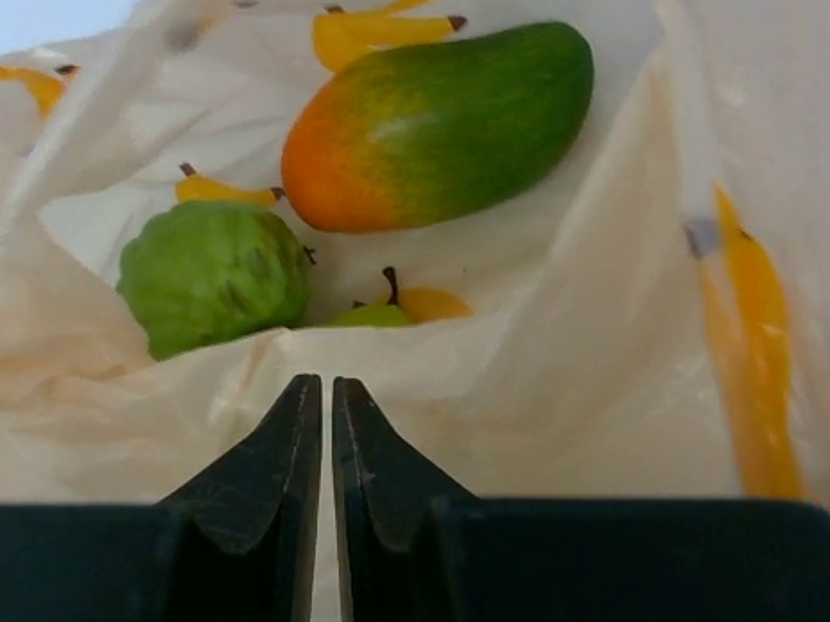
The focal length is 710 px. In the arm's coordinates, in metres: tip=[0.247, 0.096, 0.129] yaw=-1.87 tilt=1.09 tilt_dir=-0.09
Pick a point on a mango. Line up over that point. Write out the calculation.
Mango: pixel (425, 135)
Where the gripper would land: (461, 410)
Offset right in the image ~ 0.004 m
Offset up in the image ~ 0.088 m
Image right, in the arm's axes = (cos(yaw), sin(yaw)) = (cos(-1.87), sin(-1.87)) = (-0.295, -0.956)
Image up, in the arm's axes = (-sin(yaw), cos(yaw)) = (0.956, -0.295)
Move = offset right * image right + offset up * image up = 0.004 * (-0.295, -0.956) + 0.088 * (0.956, -0.295) = (0.083, -0.030) m
Goal = tip + move = (0.247, 0.096) + (0.083, -0.030) = (0.330, 0.066) m
Distance to move = sqrt(0.083**2 + (-0.030)**2) = 0.088 m
Already lined up (within 0.02 m)? 0.088 >= 0.02, so no
